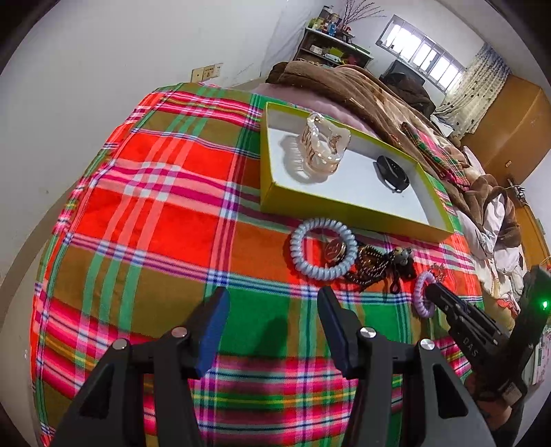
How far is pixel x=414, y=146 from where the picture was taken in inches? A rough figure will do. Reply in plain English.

Approximately 21 inches.

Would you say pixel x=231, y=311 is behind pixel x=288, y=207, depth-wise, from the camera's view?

nope

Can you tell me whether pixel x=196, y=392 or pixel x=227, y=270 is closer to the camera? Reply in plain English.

Closer: pixel x=196, y=392

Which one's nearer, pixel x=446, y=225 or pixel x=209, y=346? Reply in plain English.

Pixel x=209, y=346 is in front.

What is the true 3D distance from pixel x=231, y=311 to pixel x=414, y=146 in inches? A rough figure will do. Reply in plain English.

That's roughly 29 inches.

